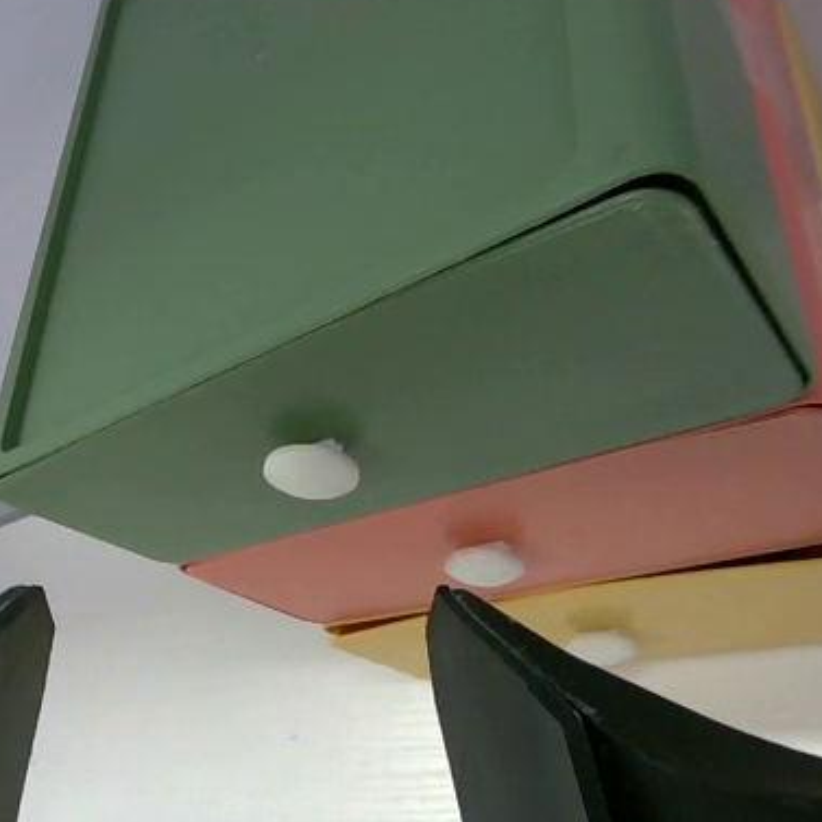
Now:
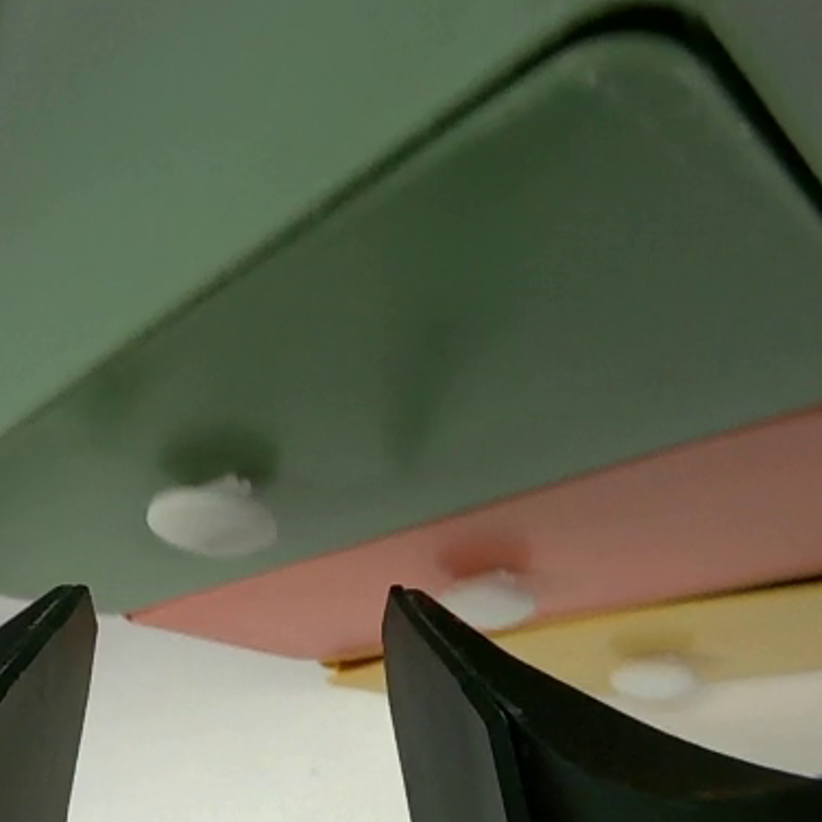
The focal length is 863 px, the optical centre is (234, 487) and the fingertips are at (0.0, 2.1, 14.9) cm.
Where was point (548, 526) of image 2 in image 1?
[538, 505]
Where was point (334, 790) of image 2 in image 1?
[319, 749]
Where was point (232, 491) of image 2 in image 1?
[331, 448]
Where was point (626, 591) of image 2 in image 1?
[591, 566]
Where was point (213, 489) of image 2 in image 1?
[318, 446]
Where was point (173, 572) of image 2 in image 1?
[254, 520]
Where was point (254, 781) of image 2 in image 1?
[241, 742]
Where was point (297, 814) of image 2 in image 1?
[281, 771]
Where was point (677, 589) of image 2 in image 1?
[628, 566]
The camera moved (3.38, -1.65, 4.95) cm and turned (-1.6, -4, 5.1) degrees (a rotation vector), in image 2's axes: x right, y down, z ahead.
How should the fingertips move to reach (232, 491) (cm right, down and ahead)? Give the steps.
Same point in image 1: (331, 448)
Lens distortion: small
With the camera's turn undone = (331, 448) rotated by (1.6, 4, -5.1) degrees = (388, 412)
Disparity in x = 388 - 232 = 156 px
Pixels from centre = 388 - 234 = 154 px
Depth = (focal length · move right - pixels from centre · move ahead) / disparity = (863 · 3.38 - 154 · 4.95) / 156 = (2916.94 - 762.3) / 156 = 2154.64 / 156 = 13.8 cm
Right of the camera = (x - centre x) · depth / focal length = (232 - 234) · 13.8 / 863 = 0.0 cm
Down from the camera = (y - centre y) · depth / focal length = (491 - 487) · 13.8 / 863 = 0.1 cm
Offset = (right, down, depth) - fingertips = (0.0, 0.1, 13.8) - (0.0, 2.1, 14.9) = (0.0, -2.0, -1.1) cm
If I closed now, would that point be between the fingertips? no
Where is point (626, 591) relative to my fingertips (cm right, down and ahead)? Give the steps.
Same point in image 1: (591, 566)
Lens distortion: small
With the camera's turn undone = (591, 566) rotated by (1.6, 4, -5.1) degrees = (668, 508)
Disparity in y = 508 - 591 = -83 px
Pixels from centre = 508 - 487 = 21 px
Depth = (focal length · move down - pixels from centre · move ahead) / disparity = (863 · (-1.65) - 21 · 4.95) / (-83) = (-1423.95 - 103.95) / (-83) = -1527.9 / (-83) = 18.4 cm
Right of the camera = (x - centre x) · depth / focal length = (626 - 234) · 18.4 / 863 = 8.4 cm
Down from the camera = (y - centre y) · depth / focal length = (591 - 487) · 18.4 / 863 = 2.2 cm
Offset = (right, down, depth) - fingertips = (8.4, 2.2, 18.4) - (0.0, 2.1, 14.9) = (8.4, 0.1, 3.5) cm
If I closed now, would that point be between the fingertips? no
